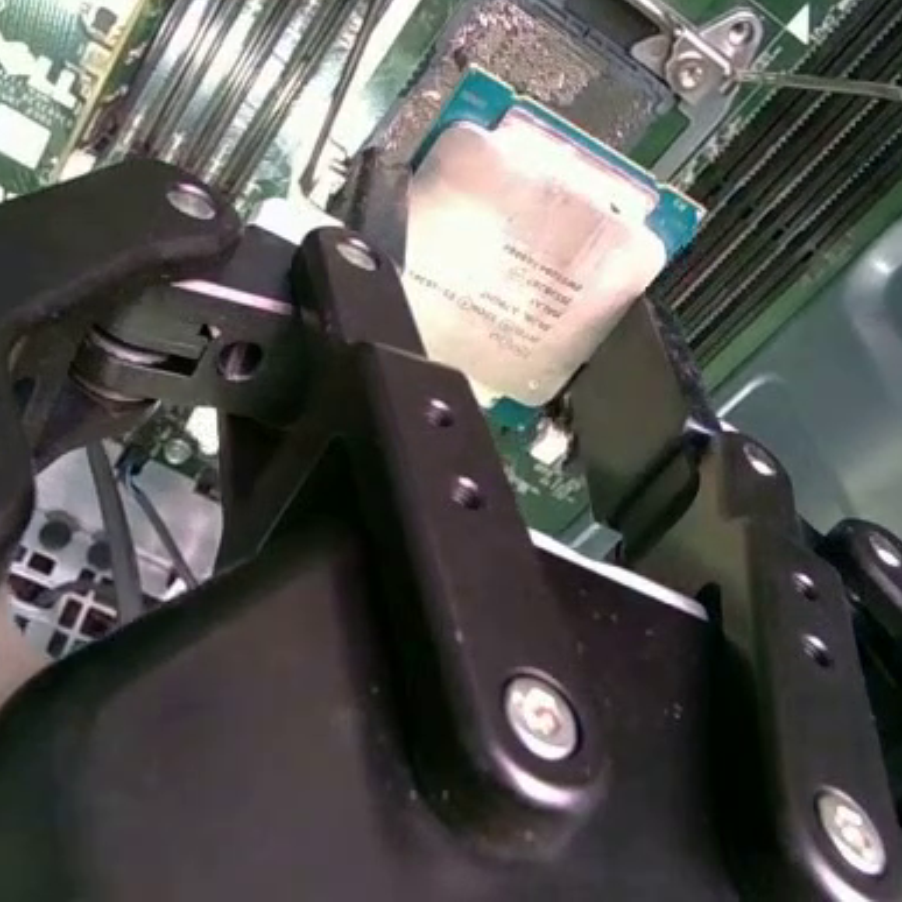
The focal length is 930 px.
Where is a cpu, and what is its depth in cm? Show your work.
Position in the image: (546, 238)
Opposite edges: (409, 180), (619, 318)
Apparent size = sqrt((619 - 409)^2 + (318 - 180)^2) = 251 px
Physical size ≈ 4.3 cm
Depth = focal length * physical size / apparent size = 930 * 4.3 / 251 = 15.9 cm
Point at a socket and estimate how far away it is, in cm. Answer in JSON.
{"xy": [562, 29], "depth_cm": 19.9}
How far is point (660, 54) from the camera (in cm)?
20.2
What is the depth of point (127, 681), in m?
0.059
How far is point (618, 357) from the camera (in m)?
0.155
